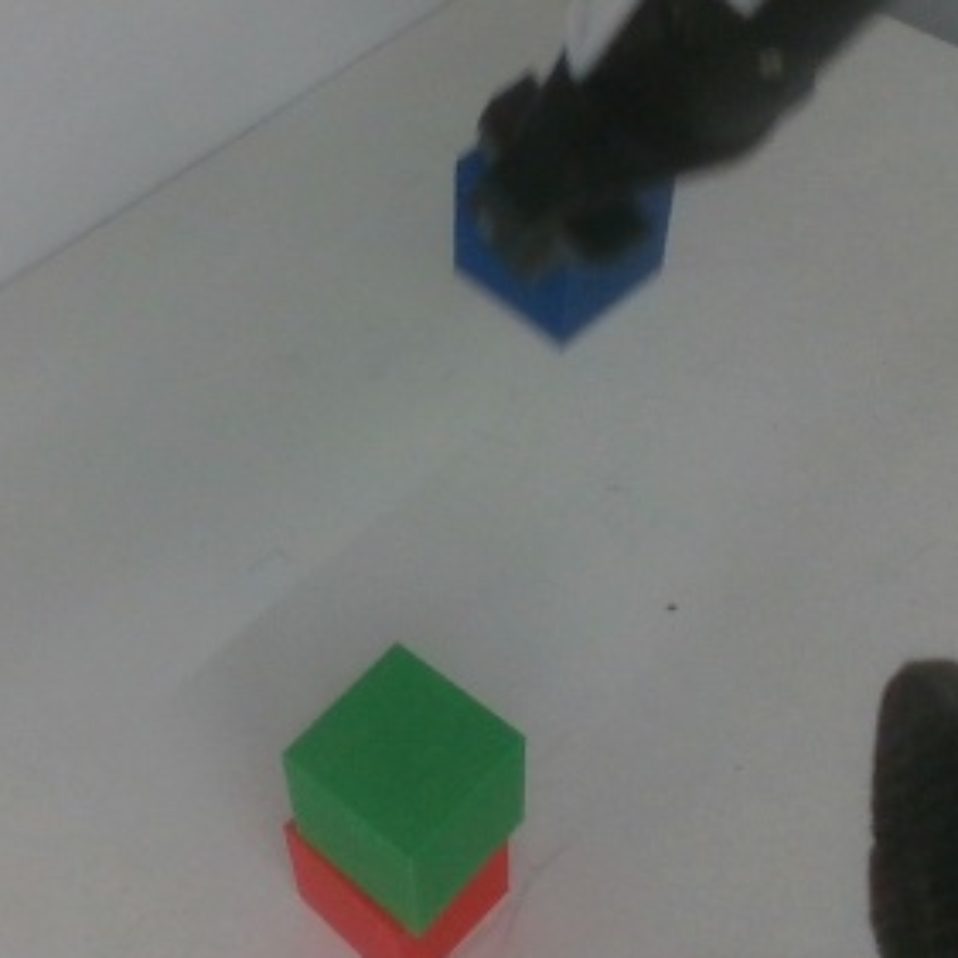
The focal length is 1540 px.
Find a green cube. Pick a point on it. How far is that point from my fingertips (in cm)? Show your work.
Where the fingertips would meet: at (433, 784), depth ≈ 11.9 cm
Green cube: at (410, 761), depth ≈ 42.4 cm
Ahead = object depth - fingertip depth = 42.4 - 11.9 = 30.5 cm
Right of the fingertips ≈ 0.3 cm
Down from the fingertips ≈ 6.7 cm
Straight-line distance = √(ahead² + right² + down²) = √(30.5² + 0.3² + 6.7²) = 31.2 cm
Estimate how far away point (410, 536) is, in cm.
62.7
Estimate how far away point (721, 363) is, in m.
0.67
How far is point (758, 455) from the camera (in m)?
0.64
